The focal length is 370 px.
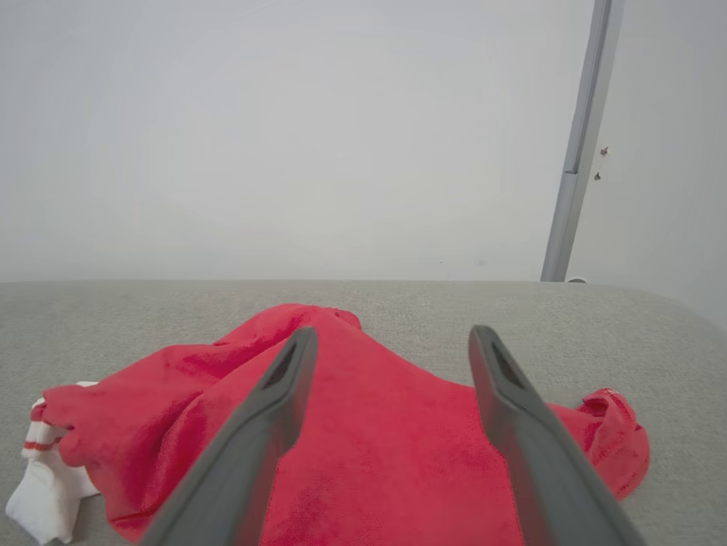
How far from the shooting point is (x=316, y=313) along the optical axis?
25.6 cm

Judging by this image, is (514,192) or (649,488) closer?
(649,488)

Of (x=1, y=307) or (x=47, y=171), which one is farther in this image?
(x=47, y=171)

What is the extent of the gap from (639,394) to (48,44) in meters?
0.773

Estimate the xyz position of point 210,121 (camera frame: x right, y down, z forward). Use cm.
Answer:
(-21.2, -21.0, 52.6)

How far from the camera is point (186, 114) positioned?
523 mm

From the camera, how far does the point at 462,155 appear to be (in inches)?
20.78

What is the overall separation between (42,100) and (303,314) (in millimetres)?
560

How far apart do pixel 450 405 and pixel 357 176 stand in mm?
389

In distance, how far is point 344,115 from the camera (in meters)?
0.514

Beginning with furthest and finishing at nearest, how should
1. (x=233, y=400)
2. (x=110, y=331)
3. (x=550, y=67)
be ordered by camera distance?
(x=550, y=67)
(x=110, y=331)
(x=233, y=400)

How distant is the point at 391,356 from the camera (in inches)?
10.35

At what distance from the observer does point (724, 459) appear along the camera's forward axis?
8.31 inches

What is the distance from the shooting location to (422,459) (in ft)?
0.675

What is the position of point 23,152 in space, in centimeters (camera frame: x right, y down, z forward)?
(-50.6, -17.8, 55.9)

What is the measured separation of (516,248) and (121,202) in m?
0.618

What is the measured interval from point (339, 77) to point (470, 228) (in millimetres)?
285

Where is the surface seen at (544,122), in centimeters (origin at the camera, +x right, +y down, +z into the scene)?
(25.3, -21.0, 50.4)

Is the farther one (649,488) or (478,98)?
(478,98)

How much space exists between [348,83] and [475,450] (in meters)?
0.464

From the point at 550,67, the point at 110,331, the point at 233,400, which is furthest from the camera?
the point at 550,67

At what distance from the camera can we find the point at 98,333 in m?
0.362

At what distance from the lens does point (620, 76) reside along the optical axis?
501 mm
